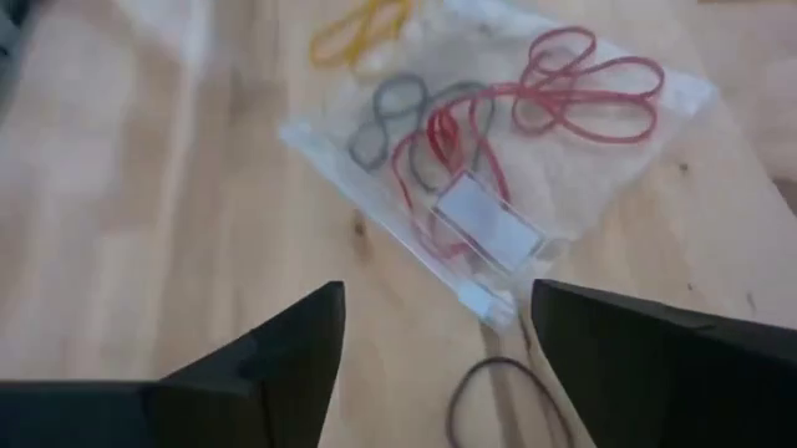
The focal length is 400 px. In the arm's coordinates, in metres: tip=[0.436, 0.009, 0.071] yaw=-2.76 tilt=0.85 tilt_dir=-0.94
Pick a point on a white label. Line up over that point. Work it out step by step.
White label: at (504, 237)
Spot straight below the gripper: (470, 341)
Error right in the image: about 0.019 m
Error up in the image: about 0.046 m
Image right, in the arm's axes = (cos(yaw), sin(yaw)) = (cos(-2.76), sin(-2.76)) = (-0.928, -0.372)
Image up, in the arm's axes = (-sin(yaw), cos(yaw)) = (0.372, -0.928)
Move = error right * image right + error up * image up = 0.019 * (-0.928, -0.372) + 0.046 * (0.372, -0.928) = (-0.001, -0.050) m
New position = tip + move = (0.436, 0.009) + (-0.001, -0.050) = (0.435, -0.041) m
Length of the move = sqrt((-0.001)^2 + (-0.050)^2) = 0.050 m
Lined up before the move (within 0.02 m)? 0.050 >= 0.02, so no
